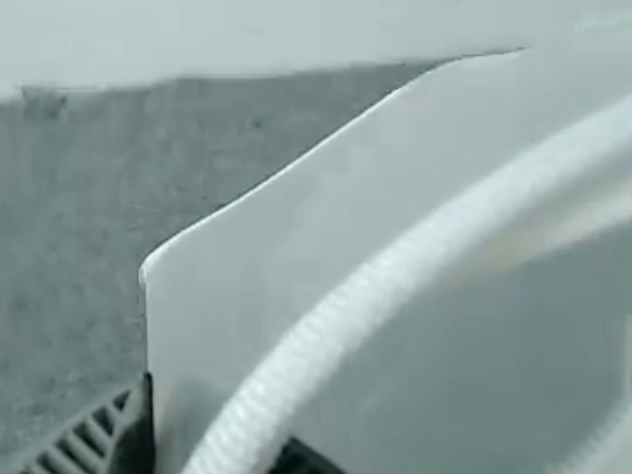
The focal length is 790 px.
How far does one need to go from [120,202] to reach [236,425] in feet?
1.06

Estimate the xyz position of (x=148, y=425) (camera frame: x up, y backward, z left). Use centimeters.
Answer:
(-2.8, -11.6, 2.5)

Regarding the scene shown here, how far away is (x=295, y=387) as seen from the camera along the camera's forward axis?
0.10 metres

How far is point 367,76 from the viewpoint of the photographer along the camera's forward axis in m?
0.47

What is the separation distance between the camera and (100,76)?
52.6 cm

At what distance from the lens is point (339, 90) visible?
456 millimetres

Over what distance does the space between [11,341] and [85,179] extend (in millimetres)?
108

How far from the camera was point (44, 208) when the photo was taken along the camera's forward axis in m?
0.41

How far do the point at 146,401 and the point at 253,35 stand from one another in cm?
41.1

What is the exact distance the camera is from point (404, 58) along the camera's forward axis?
0.49 metres

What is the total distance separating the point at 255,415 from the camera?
3.84 inches

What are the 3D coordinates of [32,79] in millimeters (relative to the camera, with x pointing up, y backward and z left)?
(108, -532, 194)

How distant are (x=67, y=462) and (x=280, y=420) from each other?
2.7cm

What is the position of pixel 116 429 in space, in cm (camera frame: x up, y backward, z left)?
(-2.6, -10.6, 2.7)

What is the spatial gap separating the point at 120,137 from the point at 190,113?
42mm

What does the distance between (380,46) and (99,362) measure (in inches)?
10.70

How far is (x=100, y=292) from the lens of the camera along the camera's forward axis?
36.1cm

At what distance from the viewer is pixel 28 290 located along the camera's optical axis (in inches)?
14.37
